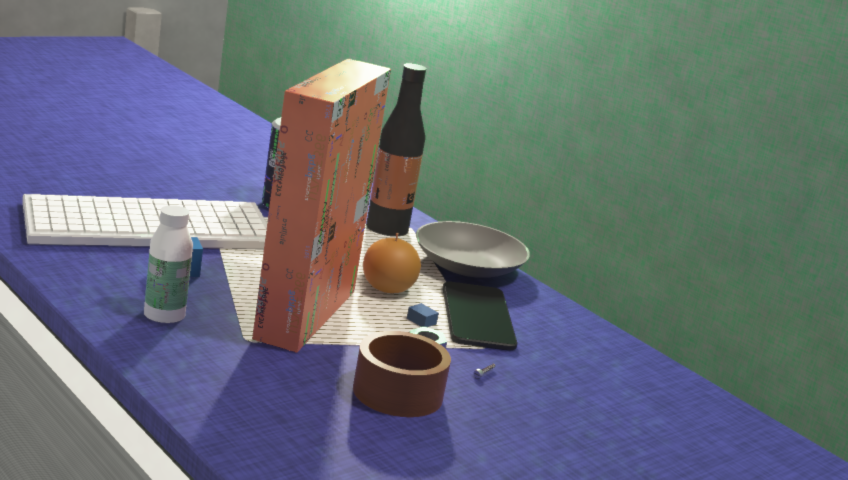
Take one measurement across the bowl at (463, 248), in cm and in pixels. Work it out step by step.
Real size ≈ 14.5 cm
Edges: (417, 239), (525, 260)
Size in the image = √((525 - 417)² + (260 - 239)²) = 110 px
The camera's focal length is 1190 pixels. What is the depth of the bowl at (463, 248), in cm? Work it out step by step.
Depth = focal length · real size / size in the image = 1190 · 14.5 / 110 = 156.9 cm
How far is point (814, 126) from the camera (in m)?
1.506
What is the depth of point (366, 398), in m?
1.189
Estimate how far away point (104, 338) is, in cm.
122.7
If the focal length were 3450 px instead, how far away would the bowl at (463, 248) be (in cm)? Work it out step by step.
Depth = focal length · real size / size in the image = 3450 · 14.5 / 110 = 454.8 cm
